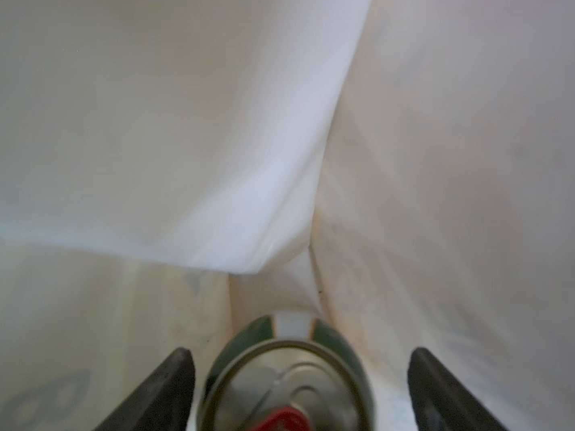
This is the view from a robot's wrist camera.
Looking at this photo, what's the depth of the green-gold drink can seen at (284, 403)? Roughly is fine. approximately 3 inches
